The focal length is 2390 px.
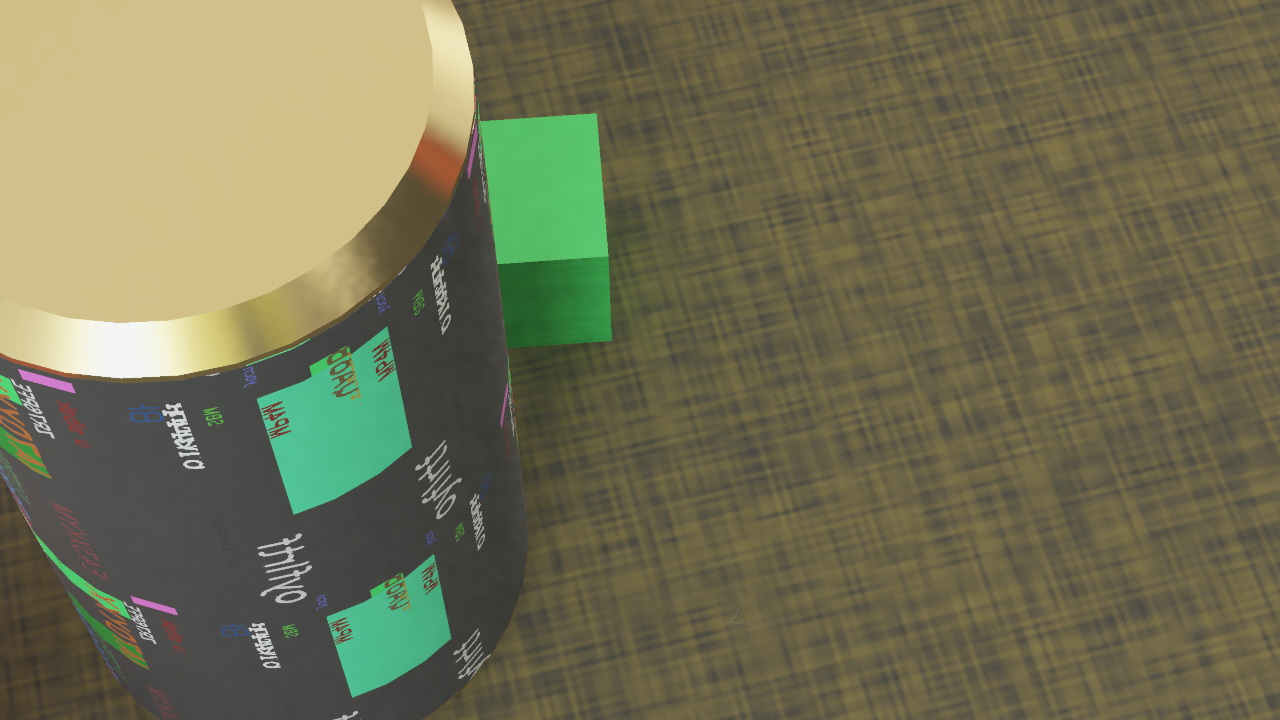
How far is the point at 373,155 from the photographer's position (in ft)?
0.804

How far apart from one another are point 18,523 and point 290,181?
0.449 feet

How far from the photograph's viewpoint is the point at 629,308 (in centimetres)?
37.7

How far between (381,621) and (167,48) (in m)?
0.086

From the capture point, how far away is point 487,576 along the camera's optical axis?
12.76 inches

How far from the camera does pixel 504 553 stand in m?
0.328

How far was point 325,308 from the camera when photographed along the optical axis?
240 millimetres

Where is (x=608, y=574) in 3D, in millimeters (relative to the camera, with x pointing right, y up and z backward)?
(-5, -32, -355)

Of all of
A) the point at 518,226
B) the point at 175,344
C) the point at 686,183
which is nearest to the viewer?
the point at 175,344

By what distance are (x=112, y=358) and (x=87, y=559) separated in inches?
2.24

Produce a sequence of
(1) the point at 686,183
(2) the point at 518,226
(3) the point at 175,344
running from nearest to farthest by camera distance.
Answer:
(3) the point at 175,344, (2) the point at 518,226, (1) the point at 686,183

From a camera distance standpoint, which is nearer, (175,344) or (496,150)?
(175,344)

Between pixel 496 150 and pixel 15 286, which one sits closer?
pixel 15 286

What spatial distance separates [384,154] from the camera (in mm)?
245

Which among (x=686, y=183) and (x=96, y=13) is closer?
(x=96, y=13)

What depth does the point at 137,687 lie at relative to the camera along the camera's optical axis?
33.1 centimetres

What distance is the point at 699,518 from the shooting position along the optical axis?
0.359 meters

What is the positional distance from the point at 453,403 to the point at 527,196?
0.279 ft

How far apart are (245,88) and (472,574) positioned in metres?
0.090

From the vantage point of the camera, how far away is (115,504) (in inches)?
10.45

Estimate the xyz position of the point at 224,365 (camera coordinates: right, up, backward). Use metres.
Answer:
(-0.041, -0.001, -0.238)

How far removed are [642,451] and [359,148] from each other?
0.128m

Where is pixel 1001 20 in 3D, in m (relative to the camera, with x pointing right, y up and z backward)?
(0.061, 0.057, -0.403)
